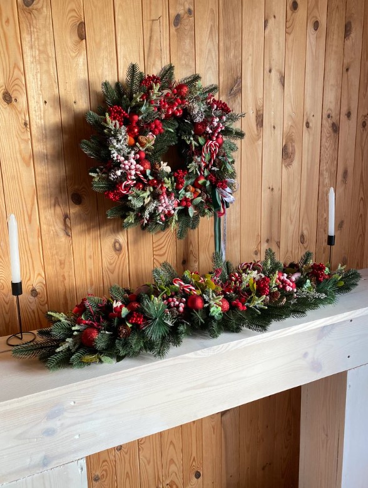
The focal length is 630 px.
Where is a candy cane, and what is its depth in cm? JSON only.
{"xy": [210, 151], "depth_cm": 175.0}
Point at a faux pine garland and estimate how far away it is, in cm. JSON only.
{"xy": [185, 309], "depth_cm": 161.9}
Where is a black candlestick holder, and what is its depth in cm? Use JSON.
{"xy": [20, 333], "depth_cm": 160.3}
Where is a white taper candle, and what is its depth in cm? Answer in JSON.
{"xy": [14, 249], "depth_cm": 151.9}
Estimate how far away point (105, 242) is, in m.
1.81
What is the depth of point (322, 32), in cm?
203.7
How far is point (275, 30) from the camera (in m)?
1.95
